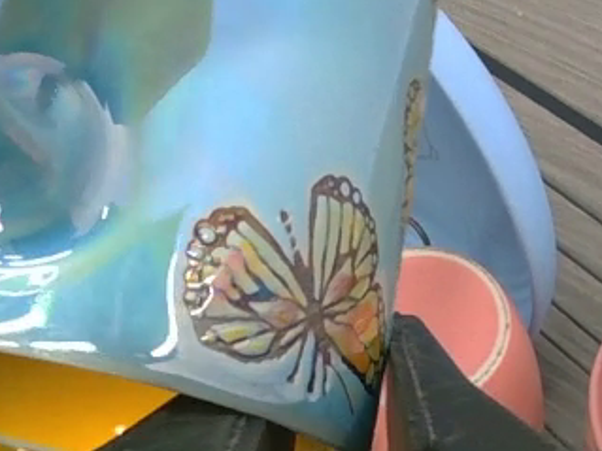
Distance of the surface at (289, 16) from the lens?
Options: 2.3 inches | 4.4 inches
4.4 inches

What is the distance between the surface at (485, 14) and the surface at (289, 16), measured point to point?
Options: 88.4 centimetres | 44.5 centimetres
44.5 centimetres

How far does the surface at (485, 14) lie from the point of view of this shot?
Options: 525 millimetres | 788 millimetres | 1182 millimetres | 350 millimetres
525 millimetres

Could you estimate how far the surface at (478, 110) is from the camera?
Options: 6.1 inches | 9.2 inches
9.2 inches

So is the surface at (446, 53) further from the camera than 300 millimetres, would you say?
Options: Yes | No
No

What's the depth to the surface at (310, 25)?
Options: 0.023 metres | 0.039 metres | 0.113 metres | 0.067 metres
0.113 metres

